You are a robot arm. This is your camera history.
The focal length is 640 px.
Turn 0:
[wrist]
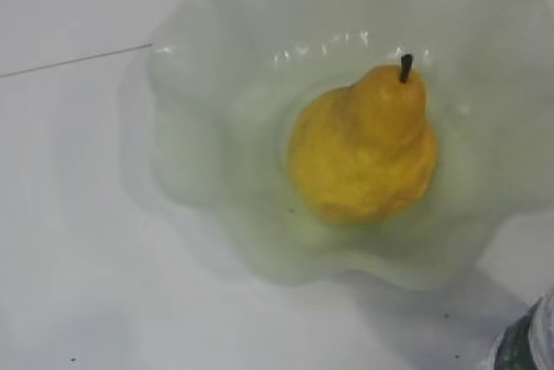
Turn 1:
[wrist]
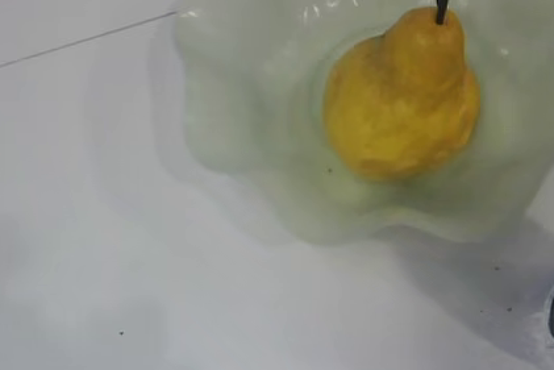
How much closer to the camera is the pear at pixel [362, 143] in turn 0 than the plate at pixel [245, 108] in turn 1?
2.1 inches
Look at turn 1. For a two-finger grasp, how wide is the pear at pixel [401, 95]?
about 2.8 inches
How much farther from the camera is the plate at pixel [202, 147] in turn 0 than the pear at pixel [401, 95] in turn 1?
2.4 inches
